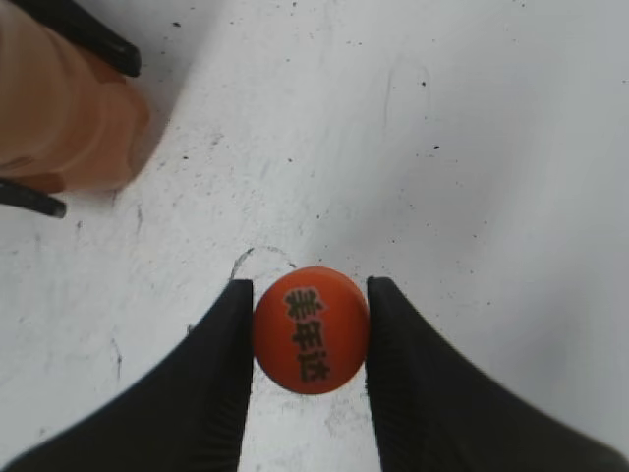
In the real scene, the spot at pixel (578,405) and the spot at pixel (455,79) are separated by 5.7 inches, point to point.
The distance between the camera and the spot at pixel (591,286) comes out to 7.8 inches.
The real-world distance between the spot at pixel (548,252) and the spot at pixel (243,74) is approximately 6.0 inches.
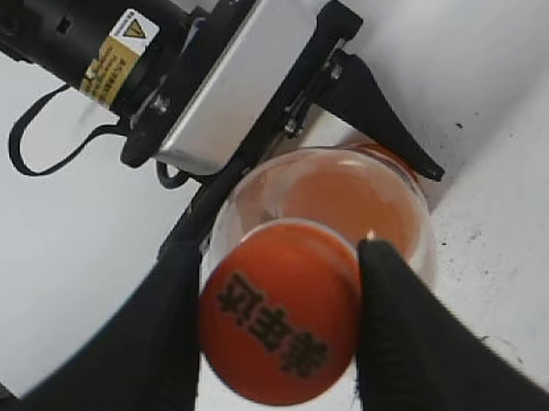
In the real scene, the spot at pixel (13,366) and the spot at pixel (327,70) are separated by 10.6 inches, point to point.
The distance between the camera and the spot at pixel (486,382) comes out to 3.0 inches.
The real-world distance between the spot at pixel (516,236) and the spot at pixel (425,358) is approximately 10.6 inches.
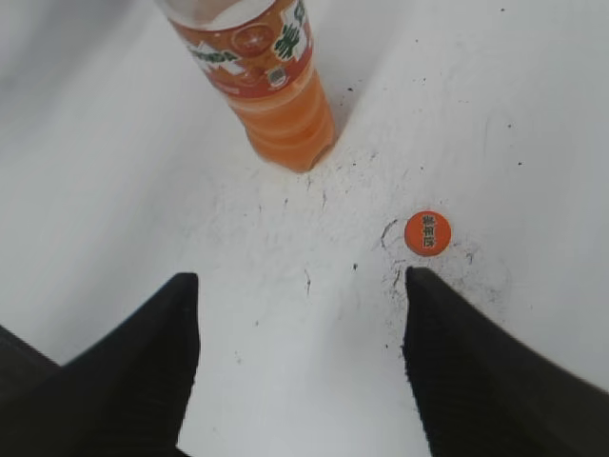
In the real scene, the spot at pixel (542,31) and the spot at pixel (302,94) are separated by 8.1 inches, point to point.
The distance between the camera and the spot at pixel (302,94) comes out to 10.0 inches.
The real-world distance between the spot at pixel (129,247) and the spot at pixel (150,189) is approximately 1.8 inches.
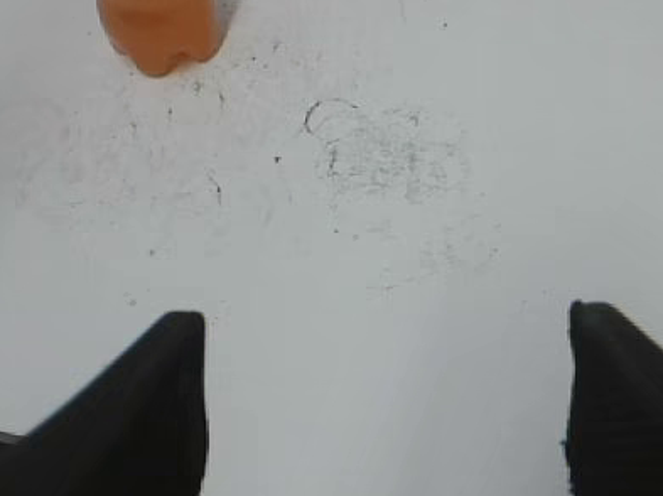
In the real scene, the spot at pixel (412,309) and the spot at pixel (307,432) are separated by 2.8 inches, point to point.
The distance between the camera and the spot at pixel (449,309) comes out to 14.7 inches.
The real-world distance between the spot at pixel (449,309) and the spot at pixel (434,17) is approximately 7.6 inches.
